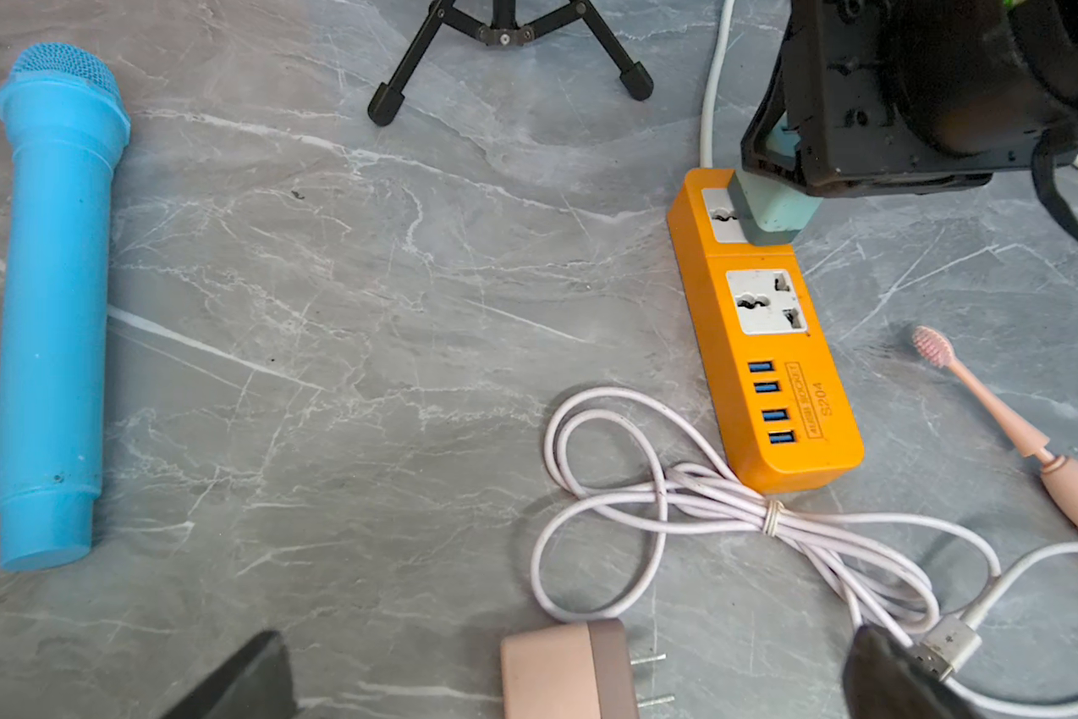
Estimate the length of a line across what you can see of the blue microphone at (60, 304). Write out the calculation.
True size ≈ 22.9 cm
Opposite edges: (57, 565), (64, 44)
Apparent size = √((64 − 57)² + (565 − 44)²) = 521 px
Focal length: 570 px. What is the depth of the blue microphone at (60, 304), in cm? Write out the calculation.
Depth = focal length × true size / apparent size = 570 × 22.9 / 521 = 25.1 cm
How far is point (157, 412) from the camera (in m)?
0.25
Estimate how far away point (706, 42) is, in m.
0.41
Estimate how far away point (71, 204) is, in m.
0.25
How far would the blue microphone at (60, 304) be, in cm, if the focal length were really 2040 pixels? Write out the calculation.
Depth = focal length × true size / apparent size = 2040 × 22.9 / 521 = 89.7 cm
